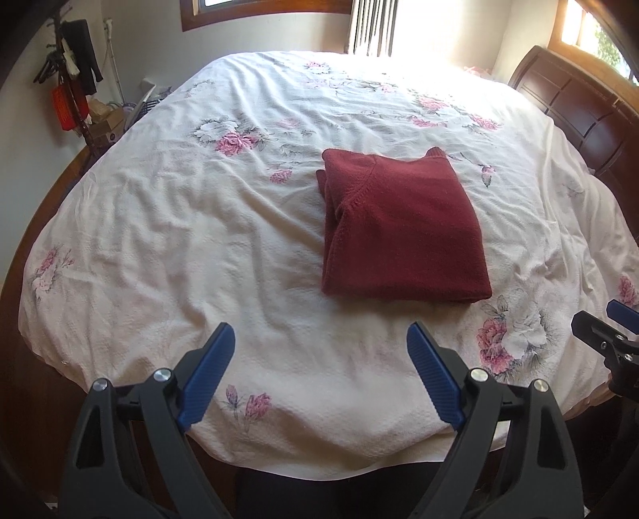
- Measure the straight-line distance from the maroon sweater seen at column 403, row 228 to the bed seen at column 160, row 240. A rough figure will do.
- About 37 cm
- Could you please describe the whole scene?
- The scene is a room with pale walls and a bed covered by a white, floral-patterned sheet, on which a folded dark red garment rests. A dark wooden headboard stands near a window on the right, while clothing hangs on a stand in the far left corner. Black gripper arms with blue pads extend into the foreground.
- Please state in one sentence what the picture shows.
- The picture shows a folded dark red knitted garment lying on a bed, with robotic grippers visible at the edge of the view.
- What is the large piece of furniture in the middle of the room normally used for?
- Sleeping or resting.
